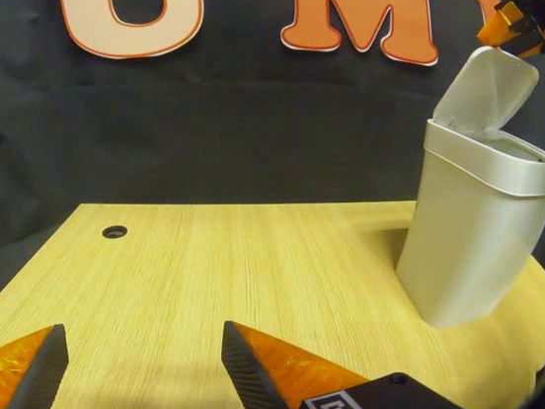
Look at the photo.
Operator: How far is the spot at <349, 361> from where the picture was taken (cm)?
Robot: 31.5 cm
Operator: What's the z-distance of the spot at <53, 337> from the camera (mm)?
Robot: 103 mm
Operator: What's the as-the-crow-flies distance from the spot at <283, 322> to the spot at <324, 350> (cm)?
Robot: 6.7 cm
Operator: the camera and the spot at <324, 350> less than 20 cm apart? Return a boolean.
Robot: false
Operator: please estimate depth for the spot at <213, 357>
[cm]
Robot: 30.4 cm
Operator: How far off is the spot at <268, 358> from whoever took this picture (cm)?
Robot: 11.6 cm
